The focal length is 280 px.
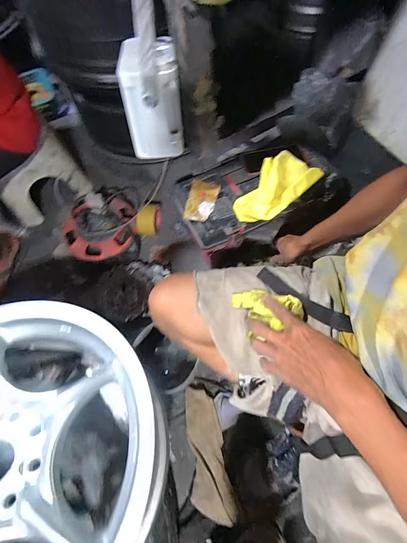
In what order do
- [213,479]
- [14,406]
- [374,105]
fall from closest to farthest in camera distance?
1. [14,406]
2. [374,105]
3. [213,479]

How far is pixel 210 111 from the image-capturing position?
1.948ft

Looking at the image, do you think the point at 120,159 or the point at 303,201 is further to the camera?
the point at 120,159

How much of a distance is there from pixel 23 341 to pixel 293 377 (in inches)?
17.23

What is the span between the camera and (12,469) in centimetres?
38.4

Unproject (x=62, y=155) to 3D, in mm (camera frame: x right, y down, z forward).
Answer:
(-410, -341, 810)

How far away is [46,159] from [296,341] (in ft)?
2.491

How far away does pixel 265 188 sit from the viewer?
65.6 centimetres

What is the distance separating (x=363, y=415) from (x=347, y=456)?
92 mm

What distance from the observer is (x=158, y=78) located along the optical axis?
1.464ft

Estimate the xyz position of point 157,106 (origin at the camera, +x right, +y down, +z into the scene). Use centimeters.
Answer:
(-8.1, -29.7, 48.2)

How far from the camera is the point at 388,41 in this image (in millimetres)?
433

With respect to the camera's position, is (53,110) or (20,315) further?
(53,110)

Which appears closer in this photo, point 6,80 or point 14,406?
point 14,406

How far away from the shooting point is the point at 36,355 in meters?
0.542

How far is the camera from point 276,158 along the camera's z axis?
667 millimetres

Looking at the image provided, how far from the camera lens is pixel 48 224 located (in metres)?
0.930

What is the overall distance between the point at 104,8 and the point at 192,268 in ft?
2.085

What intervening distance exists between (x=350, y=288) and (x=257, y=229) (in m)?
0.351

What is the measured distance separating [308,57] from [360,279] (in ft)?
3.535

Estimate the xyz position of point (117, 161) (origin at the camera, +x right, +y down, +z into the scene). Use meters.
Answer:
(-0.301, -0.392, 0.971)

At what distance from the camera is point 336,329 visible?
40.0cm

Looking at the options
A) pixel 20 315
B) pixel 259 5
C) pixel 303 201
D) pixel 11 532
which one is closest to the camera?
pixel 11 532
